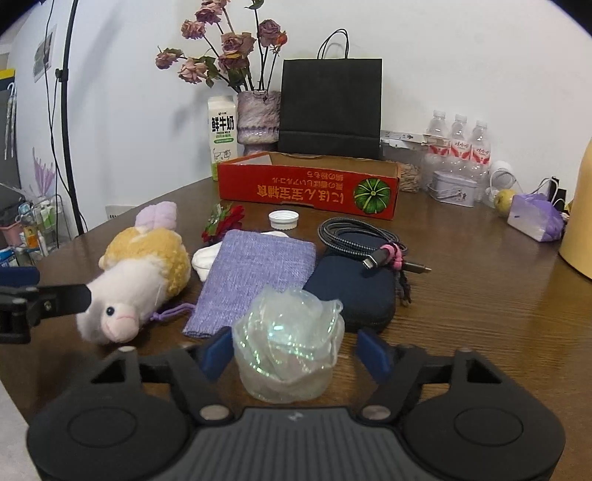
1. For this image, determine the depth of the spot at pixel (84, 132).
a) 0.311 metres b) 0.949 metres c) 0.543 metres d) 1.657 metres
b
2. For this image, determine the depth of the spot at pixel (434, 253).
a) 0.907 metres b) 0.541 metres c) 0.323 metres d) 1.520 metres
c
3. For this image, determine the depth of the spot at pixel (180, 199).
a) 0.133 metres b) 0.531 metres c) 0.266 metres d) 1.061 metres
b
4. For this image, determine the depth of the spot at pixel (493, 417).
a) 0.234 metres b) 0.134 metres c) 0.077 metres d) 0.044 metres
d
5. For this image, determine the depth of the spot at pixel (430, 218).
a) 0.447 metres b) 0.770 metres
a
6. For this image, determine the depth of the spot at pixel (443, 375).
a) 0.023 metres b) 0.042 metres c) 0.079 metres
c
